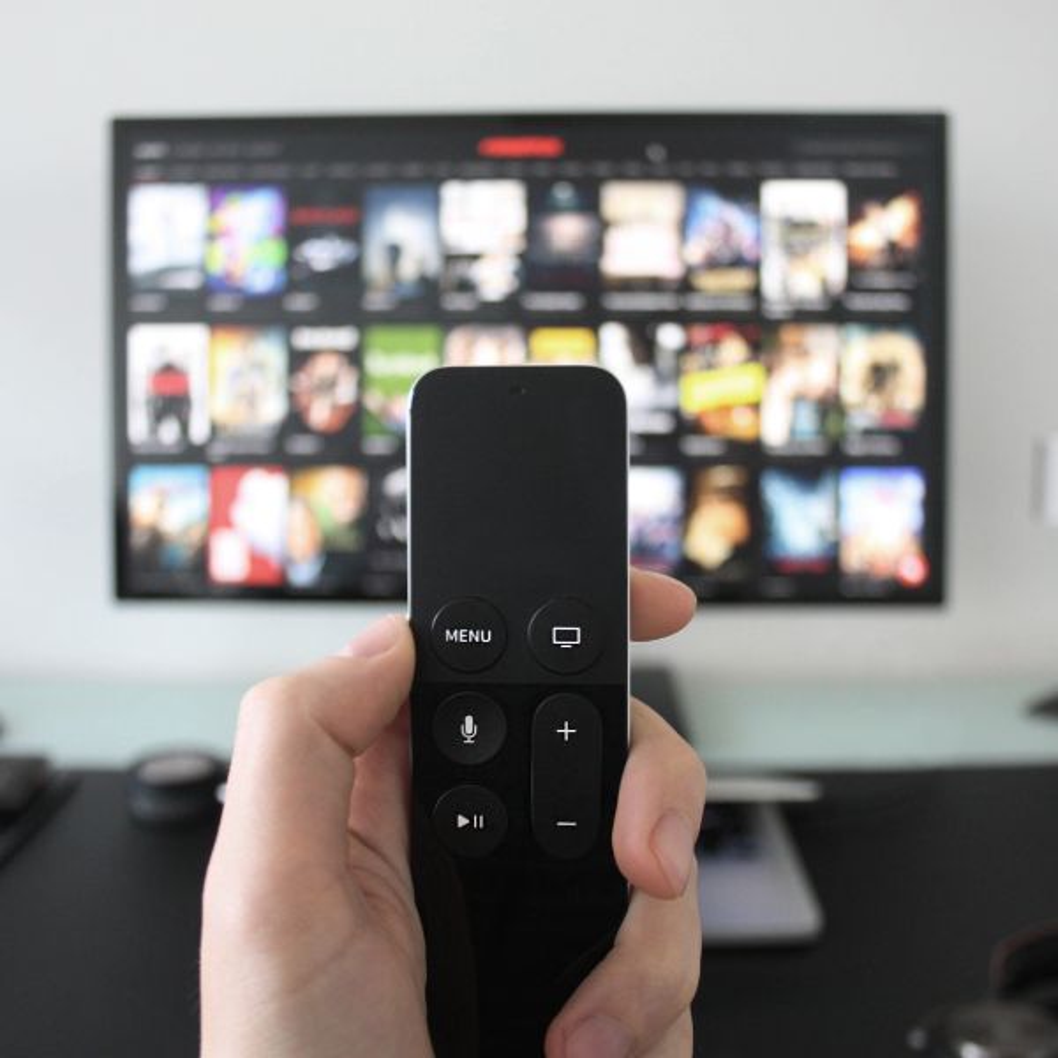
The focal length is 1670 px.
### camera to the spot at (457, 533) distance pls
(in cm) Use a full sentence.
The spot at (457, 533) lies at roughly 29.0 centimeters from the camera.

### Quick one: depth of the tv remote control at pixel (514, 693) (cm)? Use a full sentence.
The distance between the lens and the tv remote control at pixel (514, 693) is 28.7 centimeters.

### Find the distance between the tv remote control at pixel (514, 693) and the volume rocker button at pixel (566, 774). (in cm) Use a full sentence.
The tv remote control at pixel (514, 693) and the volume rocker button at pixel (566, 774) are 1.6 centimeters apart.

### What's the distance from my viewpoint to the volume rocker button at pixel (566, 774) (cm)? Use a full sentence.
The depth of the volume rocker button at pixel (566, 774) is 28.5 centimeters.

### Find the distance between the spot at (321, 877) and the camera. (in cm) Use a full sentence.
Measured from the camera, the spot at (321, 877) is 26.8 centimeters away.

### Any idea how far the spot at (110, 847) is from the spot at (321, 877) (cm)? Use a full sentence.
The Euclidean distance from the spot at (110, 847) to the spot at (321, 877) measures 16.3 centimeters.

